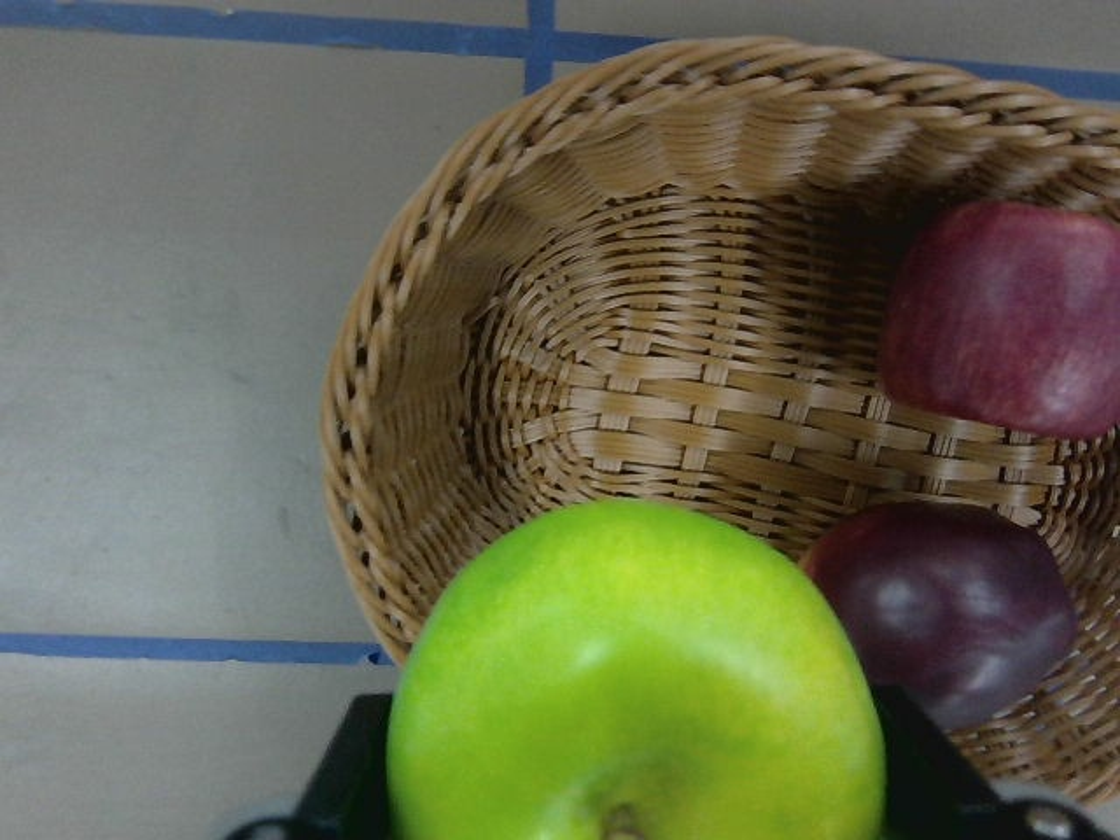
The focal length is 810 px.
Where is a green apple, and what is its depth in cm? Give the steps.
Position in the image: (639, 692)
Edge pixels: (405, 670), (860, 670)
Apparent size = 860 - 405 = 455 px
True size ≈ 7.7 cm
Depth = focal length · true size / apparent size = 810 · 7.7 / 455 = 13.7 cm
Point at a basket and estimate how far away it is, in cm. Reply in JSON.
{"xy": [527, 350], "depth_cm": 29.6}
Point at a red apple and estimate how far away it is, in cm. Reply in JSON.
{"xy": [1007, 315], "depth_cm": 23.6}
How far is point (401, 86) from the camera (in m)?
0.285
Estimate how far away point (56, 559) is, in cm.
32.0
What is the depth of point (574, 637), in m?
0.127
